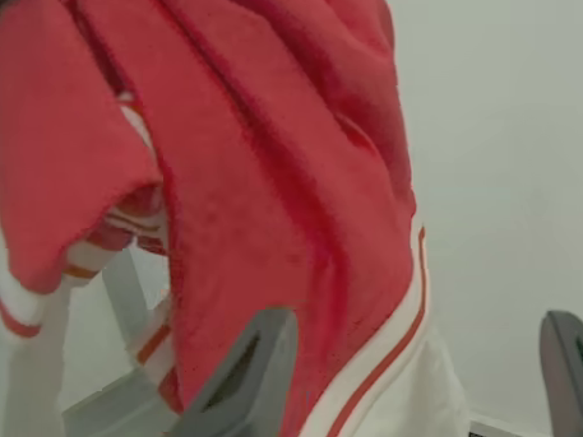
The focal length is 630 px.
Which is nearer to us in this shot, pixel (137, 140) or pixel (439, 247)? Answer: pixel (137, 140)
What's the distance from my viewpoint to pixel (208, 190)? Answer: ~170 millimetres
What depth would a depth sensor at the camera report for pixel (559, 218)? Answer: ~593 millimetres
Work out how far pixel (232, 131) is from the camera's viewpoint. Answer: ~174 millimetres
